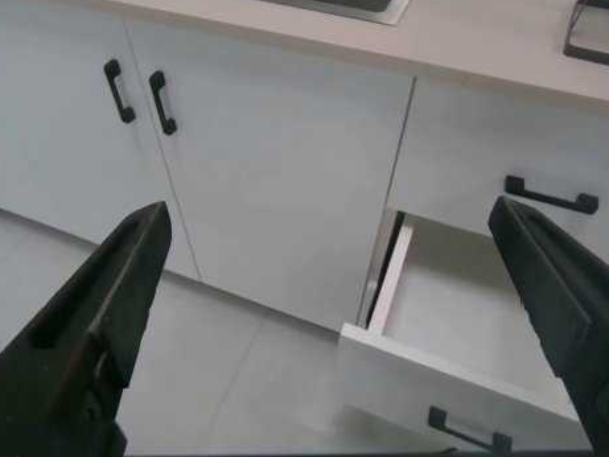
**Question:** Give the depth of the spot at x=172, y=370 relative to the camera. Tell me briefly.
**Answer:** Looks like 41 in.

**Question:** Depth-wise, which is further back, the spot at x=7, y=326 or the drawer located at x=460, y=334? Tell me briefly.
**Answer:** Probably the spot at x=7, y=326.

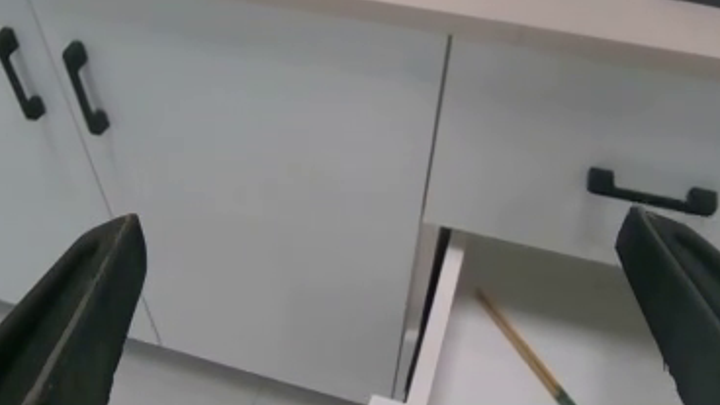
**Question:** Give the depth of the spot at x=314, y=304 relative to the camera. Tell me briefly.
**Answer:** Looks like 33 in.

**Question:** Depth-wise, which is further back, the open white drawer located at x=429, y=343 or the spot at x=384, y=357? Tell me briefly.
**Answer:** Probably the spot at x=384, y=357.

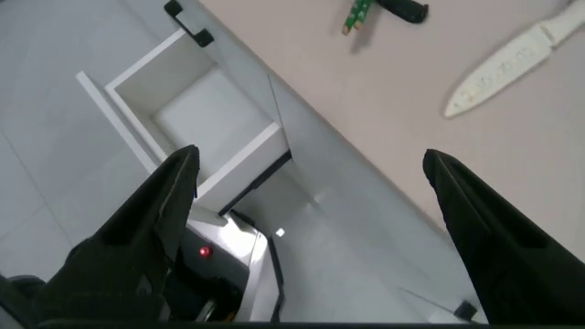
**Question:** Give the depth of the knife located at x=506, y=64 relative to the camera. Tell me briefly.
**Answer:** Looks like 10 in.

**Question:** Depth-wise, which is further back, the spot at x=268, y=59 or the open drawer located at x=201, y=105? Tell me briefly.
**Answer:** Probably the open drawer located at x=201, y=105.

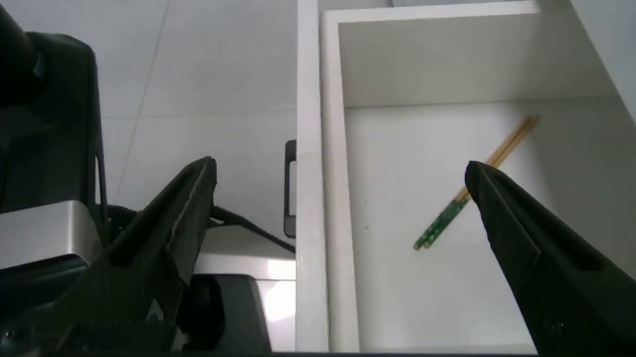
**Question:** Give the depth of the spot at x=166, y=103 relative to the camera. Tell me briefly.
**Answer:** Looks like 38 in.

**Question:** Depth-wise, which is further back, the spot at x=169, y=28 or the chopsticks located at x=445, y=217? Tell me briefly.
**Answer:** Probably the spot at x=169, y=28.

